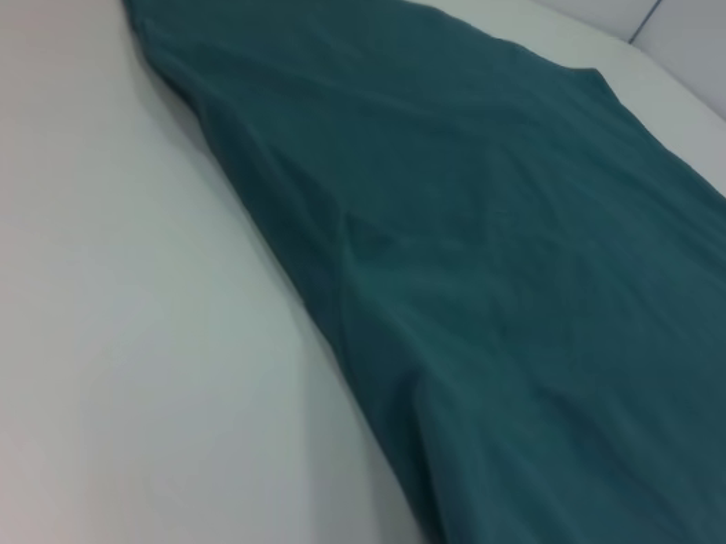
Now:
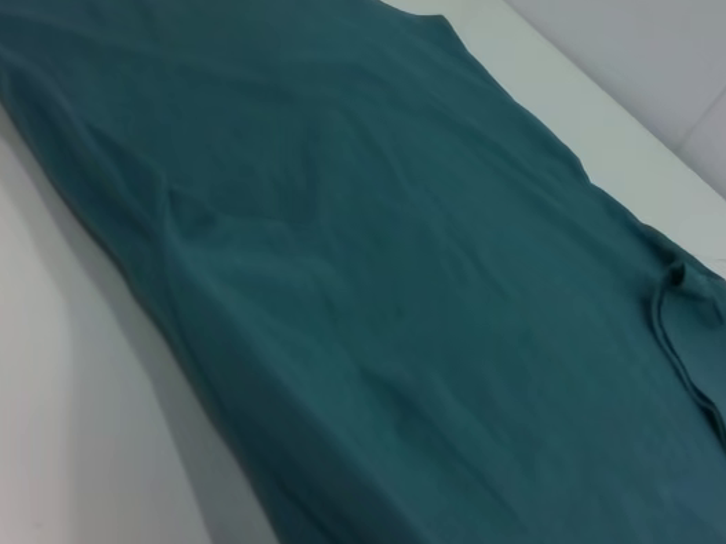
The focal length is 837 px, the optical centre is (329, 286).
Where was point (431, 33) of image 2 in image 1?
[585, 85]
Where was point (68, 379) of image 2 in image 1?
[267, 369]
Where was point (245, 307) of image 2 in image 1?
[420, 322]
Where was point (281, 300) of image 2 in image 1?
[453, 319]
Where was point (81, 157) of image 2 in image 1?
[272, 177]
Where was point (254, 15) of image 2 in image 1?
[416, 62]
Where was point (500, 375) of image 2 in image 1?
[671, 411]
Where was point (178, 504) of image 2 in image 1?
[367, 492]
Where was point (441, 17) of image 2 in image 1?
[594, 70]
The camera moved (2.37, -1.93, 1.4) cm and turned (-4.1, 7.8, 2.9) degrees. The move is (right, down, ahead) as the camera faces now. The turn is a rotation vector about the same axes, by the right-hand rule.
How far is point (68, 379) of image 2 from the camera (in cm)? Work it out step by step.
Same point in image 1: (267, 369)
Lens distortion: small
With the camera's turn undone = (267, 369) rotated by (4.1, -7.8, -2.9) degrees = (154, 316)
Parallax in x = 154 - 68 = 86 px
Pixels from centre = 154 - 329 = -175 px
Depth = (focal length * move right - pixels from centre * move ahead) / parallax = (837 * 2.37 - (-175) * 1.4) / 86 = (1983.69 - (-245)) / 86 = 2228.69 / 86 = 25.9 cm
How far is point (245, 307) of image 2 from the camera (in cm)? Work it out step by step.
Same point in image 1: (420, 322)
Lens distortion: small
With the camera's turn undone = (420, 322) rotated by (4.1, -7.8, -2.9) degrees = (306, 260)
Parallax in x = 306 - 245 = 61 px
Pixels from centre = 306 - 329 = -23 px
Depth = (focal length * move right - pixels from centre * move ahead) / parallax = (837 * 2.37 - (-23) * 1.4) / 61 = (1983.69 - (-32.2)) / 61 = 2015.89 / 61 = 33.0 cm
